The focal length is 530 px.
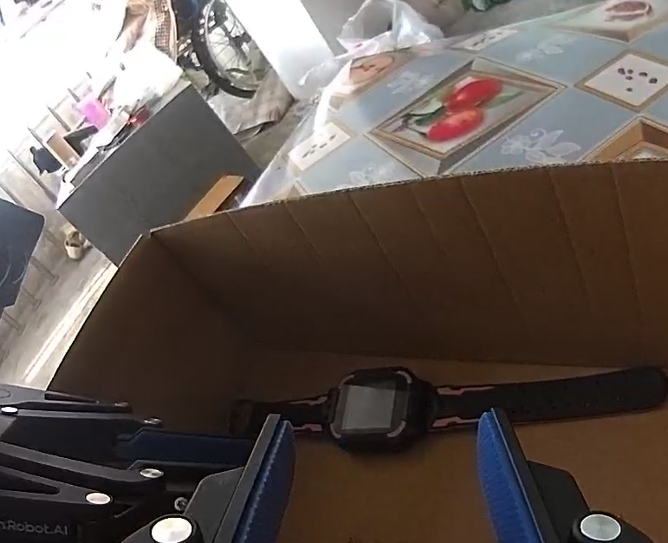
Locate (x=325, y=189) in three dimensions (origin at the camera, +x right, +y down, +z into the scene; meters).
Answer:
(-0.008, -0.068, 0.438)

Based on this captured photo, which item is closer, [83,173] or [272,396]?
[272,396]

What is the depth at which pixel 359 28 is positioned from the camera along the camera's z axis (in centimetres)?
167.8

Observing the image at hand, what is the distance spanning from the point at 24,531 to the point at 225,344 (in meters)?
0.21

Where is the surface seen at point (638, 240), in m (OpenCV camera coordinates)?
(0.095, -0.011, 0.147)

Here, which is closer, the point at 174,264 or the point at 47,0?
the point at 174,264

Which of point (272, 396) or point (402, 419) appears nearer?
point (402, 419)

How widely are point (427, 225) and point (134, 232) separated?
1465 millimetres

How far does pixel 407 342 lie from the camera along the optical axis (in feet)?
0.85

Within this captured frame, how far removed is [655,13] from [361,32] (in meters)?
1.45

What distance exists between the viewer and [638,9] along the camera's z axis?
1.287 ft

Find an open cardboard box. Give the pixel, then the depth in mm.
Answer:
(460,266), 199 mm

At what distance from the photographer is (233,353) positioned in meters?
0.33

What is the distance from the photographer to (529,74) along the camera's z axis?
0.40 meters

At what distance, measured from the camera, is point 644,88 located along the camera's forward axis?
313 millimetres

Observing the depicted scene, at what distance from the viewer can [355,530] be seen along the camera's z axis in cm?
22.1

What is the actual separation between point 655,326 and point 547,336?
0.05 meters

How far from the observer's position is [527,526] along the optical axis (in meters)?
0.07
